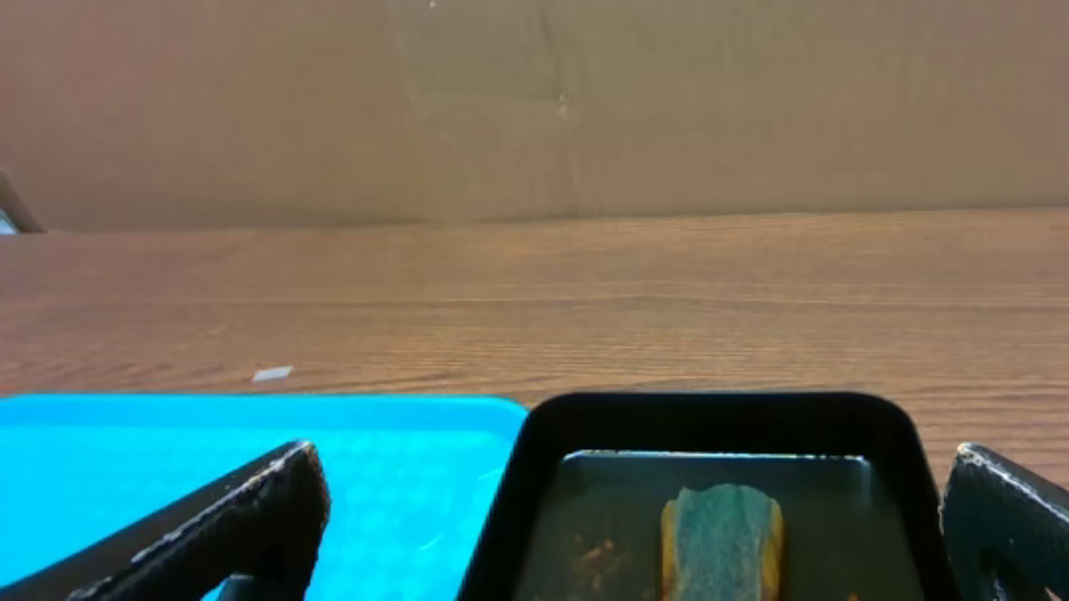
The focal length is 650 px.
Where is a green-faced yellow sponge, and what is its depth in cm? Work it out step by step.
Location: (723, 522)
Endpoints: (661, 542), (783, 542)
Size in pixels = 783 - 661 = 122 px
Real size ≈ 5.2 cm
Distance from the camera = focal length × real size / size in pixels = 650 × 5.2 / 122 = 27.7 cm
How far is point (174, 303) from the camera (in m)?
0.58
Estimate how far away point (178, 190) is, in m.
0.73
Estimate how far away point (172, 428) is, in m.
0.41
